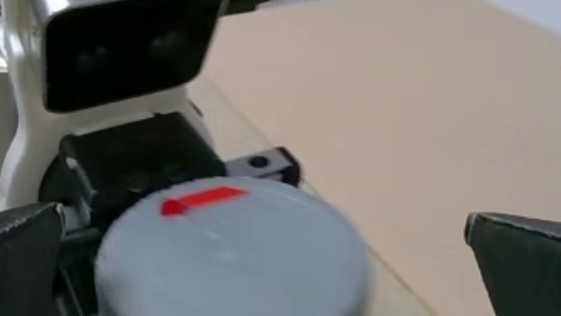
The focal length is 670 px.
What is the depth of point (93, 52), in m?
0.14
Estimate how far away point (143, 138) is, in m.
0.16
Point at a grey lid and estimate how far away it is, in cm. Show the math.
Location: (244, 289)
Opposite edges: (96, 282), (368, 282)
Apparent size = 368 - 96 = 272 px
Real size ≈ 4.3 cm
Depth = focal length · real size / apparent size = 670 · 4.3 / 272 = 10.6 cm
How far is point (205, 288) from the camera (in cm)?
10.2
